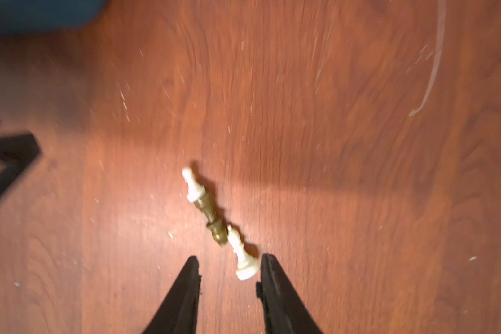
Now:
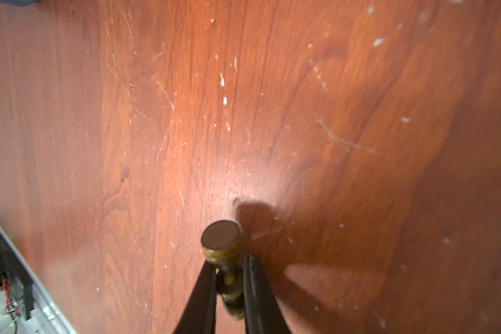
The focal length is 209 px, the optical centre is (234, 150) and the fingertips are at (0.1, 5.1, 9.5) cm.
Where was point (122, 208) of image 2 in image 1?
[49, 192]
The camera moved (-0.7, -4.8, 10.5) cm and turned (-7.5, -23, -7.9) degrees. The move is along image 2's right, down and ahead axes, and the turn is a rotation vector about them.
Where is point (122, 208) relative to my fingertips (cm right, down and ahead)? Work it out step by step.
Same point in image 1: (49, 192)
Lens distortion: small
With the camera's turn undone = (49, 192) rotated by (7.5, 23, 7.9) degrees = (164, 143)
Shift in y = 143 − 208 = -65 px
Pixels from centre = 143 − 150 = -7 px
Depth = (focal length × move down − pixels from centre × move ahead) / shift = (209 × (-4.8) − (-7) × 10.5) / (-65) = (-1003.2 − (-73.5)) / (-65) = -929.7 / (-65) = 14.3 cm
Right of the camera ≈ -7.7 cm
Down from the camera ≈ 3.7 cm
From the fingertips = (right, down, depth) − fingertips = (-7.7, 3.7, 14.3) − (0.1, 5.1, 9.5) = (-7.8, -1.4, 4.8) cm
Is that point where the fingertips would close? no
